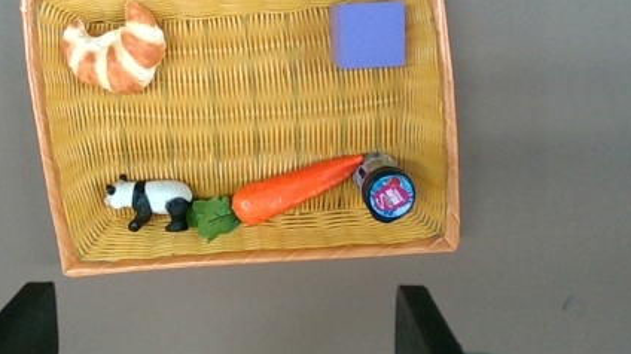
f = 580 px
**Question:** If the photo were rotated 180 degrees, which side of the croissant would the carrot be on, left or right?
**Answer:** Left

**Question:** If you flipped this picture across its horizontal axis, on which side of the carrot would the croissant be: left or right?
**Answer:** Left

**Question:** Scanning the picture right to left like Arabic text, which would you reach first, the toy panda or the purple block at <368, 31>?
**Answer:** The purple block

**Question:** Suppose the image is cut down the middle and the two halves trade places. Would the toy panda then sit in the left-hand half?
**Answer:** No

